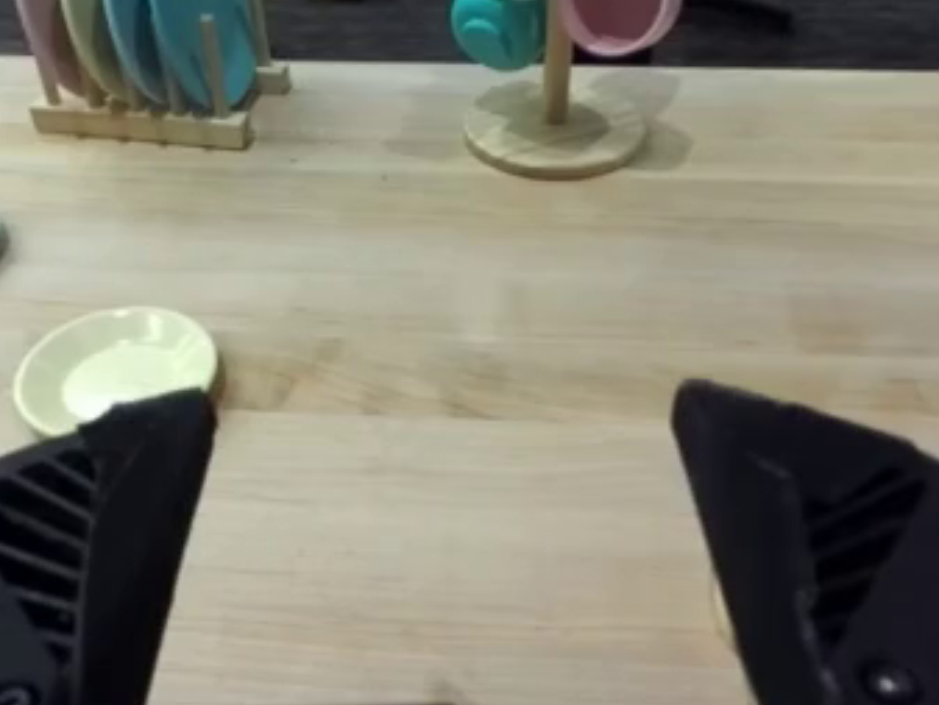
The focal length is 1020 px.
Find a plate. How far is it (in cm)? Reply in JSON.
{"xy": [129, 355], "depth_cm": 42.5}
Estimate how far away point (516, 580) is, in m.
0.341
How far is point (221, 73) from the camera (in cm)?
54.7
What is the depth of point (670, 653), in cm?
31.9
